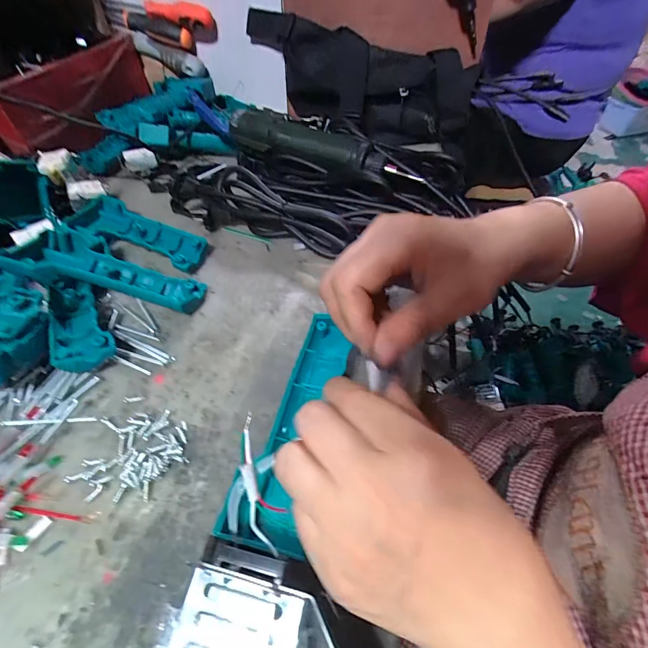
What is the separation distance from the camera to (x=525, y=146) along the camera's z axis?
93.9 centimetres

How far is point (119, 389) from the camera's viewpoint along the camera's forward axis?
0.919 ft

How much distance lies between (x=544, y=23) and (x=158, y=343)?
107.7 cm

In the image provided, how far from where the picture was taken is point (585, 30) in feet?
2.669

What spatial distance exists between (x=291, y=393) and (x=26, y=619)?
184 mm

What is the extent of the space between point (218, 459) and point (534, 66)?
1086mm

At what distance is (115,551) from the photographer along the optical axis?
211 mm

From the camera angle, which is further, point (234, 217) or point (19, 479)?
point (234, 217)

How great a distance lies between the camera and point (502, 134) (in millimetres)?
908

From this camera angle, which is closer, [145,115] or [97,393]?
[97,393]

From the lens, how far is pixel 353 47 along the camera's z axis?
1.600 ft

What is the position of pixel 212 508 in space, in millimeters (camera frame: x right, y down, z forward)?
(-70, 116, 225)

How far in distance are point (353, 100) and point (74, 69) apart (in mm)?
402

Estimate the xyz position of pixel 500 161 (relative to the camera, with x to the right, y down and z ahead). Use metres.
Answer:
(0.506, -0.467, 1.028)

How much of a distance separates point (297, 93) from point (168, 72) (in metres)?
0.235

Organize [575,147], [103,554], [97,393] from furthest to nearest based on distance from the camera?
[575,147], [97,393], [103,554]

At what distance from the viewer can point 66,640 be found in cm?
18.6

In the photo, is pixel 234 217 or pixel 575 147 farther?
pixel 575 147

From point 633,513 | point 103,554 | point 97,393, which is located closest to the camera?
point 633,513

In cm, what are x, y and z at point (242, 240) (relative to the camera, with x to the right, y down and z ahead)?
(-9.1, -9.4, 40.1)

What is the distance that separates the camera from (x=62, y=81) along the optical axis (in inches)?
19.53

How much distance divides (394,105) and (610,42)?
2.458 feet

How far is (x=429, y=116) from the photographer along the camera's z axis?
50.4cm
